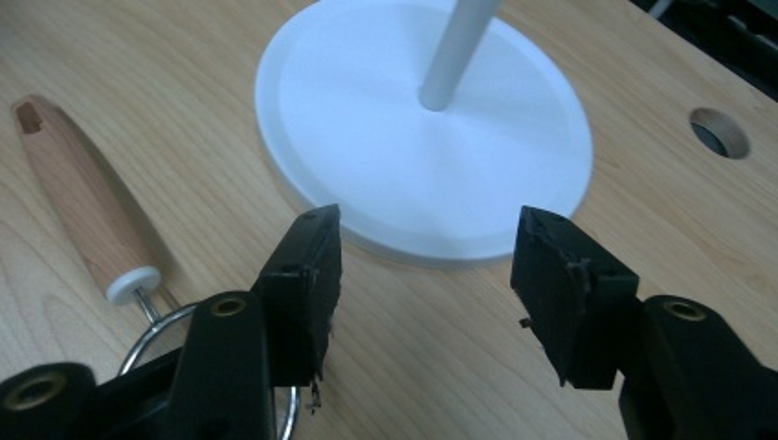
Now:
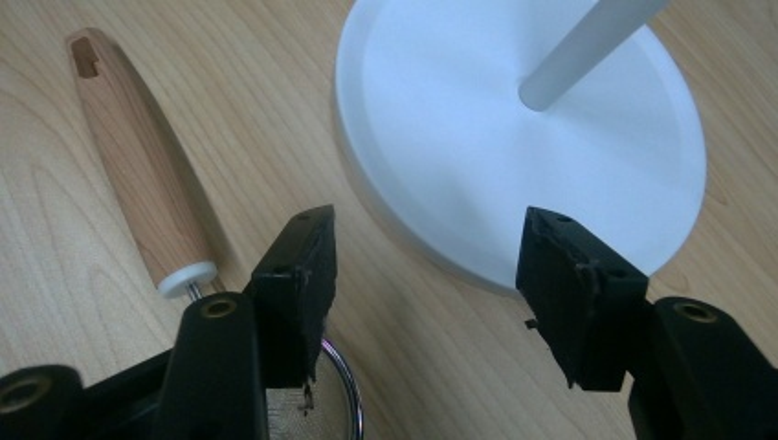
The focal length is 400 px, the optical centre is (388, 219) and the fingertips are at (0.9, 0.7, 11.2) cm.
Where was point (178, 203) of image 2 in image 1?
[119, 221]
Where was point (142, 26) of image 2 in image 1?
[81, 90]
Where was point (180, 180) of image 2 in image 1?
[123, 207]
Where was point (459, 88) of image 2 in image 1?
[366, 102]
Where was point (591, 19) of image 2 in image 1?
[453, 22]
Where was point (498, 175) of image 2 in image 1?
[412, 169]
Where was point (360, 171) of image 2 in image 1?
[287, 182]
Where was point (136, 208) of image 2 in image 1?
[81, 230]
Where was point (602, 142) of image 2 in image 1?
[498, 129]
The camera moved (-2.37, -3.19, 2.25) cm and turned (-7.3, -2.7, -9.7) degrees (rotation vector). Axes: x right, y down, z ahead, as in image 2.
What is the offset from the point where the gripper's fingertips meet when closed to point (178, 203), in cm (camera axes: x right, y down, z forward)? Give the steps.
Match in image 1: (119, 221)
Lens distortion: small
With the camera's turn undone = (119, 221) rotated by (7.3, 2.7, 9.7) degrees = (150, 127)
Shift in y = 127 - 203 = -76 px
Pixels from centre = 127 - 219 = -92 px
Depth = (focal length · move down - pixels from centre · move ahead) / shift = (400 · (-3.19) - (-92) · 2.25) / (-76) = (-1276 - (-207)) / (-76) = -1069 / (-76) = 14.1 cm
Right of the camera = (x - centre x) · depth / focal length = (178 - 388) · 14.1 / 400 = -7.4 cm
Down from the camera = (y - centre y) · depth / focal length = (203 - 219) · 14.1 / 400 = -0.6 cm
From the fingertips = (right, down, depth) - fingertips = (-7.4, -0.6, 14.1) - (0.9, 0.7, 11.2) = (-8.3, -1.3, 2.9) cm
Between the fingers? no
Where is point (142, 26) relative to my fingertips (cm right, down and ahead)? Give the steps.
Match in image 1: (81, 90)
Lens distortion: small
With the camera's turn undone = (81, 90) rotated by (7.3, 2.7, 9.7) degrees = (124, -14)
Shift in y = -14 - 26 = -40 px
Pixels from centre = -14 - 219 = -233 px
Depth = (focal length · move down - pixels from centre · move ahead) / shift = (400 · (-3.19) - (-233) · 2.25) / (-40) = (-1276 - (-524.25)) / (-40) = -751.75 / (-40) = 18.8 cm
Right of the camera ≈ -11.7 cm
Down from the camera ≈ -9.2 cm
From the fingertips = (right, down, depth) - fingertips = (-11.7, -9.2, 18.8) - (0.9, 0.7, 11.2) = (-12.6, -9.9, 7.6) cm
Between the fingers? no
